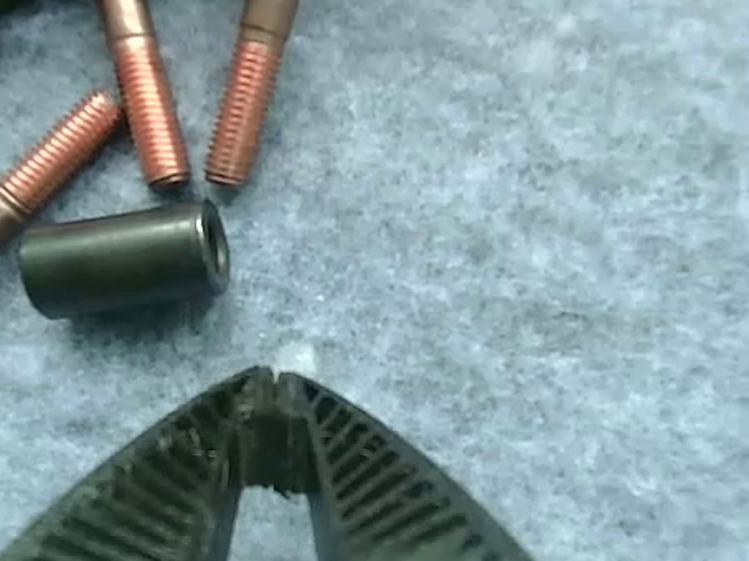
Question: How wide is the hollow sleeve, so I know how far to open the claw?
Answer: 0.017 m

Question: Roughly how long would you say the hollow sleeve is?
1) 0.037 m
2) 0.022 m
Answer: 1)

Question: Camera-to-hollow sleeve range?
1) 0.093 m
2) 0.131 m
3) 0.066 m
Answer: 2)

